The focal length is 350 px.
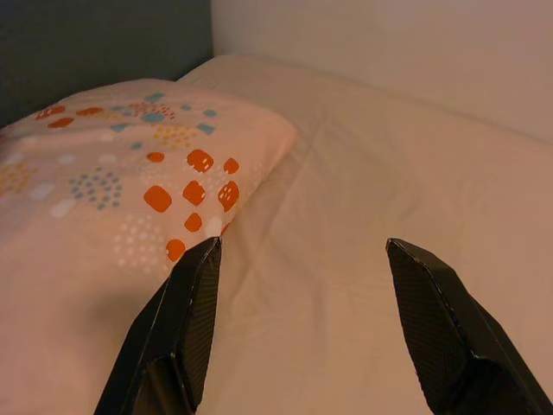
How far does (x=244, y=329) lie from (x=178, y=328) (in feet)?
1.185

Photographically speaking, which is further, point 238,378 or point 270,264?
point 270,264

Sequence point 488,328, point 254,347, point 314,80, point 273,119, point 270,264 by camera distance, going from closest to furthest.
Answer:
point 488,328
point 254,347
point 270,264
point 273,119
point 314,80

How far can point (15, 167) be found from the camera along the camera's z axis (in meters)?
0.377

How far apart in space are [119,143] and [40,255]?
16.4 centimetres

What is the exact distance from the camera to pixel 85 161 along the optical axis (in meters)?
0.391

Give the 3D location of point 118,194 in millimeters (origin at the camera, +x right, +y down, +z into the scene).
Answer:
(-164, -10, 365)

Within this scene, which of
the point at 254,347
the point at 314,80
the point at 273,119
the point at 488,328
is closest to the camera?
the point at 488,328

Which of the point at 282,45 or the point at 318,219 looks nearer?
the point at 318,219

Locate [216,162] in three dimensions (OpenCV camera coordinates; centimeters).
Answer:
(-7.8, -5.4, 45.2)

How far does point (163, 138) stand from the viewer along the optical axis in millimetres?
443

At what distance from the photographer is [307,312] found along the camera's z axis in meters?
0.431

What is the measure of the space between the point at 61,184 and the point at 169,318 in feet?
1.152

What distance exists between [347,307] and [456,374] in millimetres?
379

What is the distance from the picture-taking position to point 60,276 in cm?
30.5

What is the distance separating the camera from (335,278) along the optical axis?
46.6 cm

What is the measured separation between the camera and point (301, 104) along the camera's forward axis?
779 mm

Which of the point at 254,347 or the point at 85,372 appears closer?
the point at 85,372

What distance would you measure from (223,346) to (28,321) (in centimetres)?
19.1

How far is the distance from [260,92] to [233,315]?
532mm

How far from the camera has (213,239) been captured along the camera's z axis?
0.357 ft

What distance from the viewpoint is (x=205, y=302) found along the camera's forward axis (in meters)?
0.088

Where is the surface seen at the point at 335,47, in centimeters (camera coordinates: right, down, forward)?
(13.4, -36.1, 81.5)
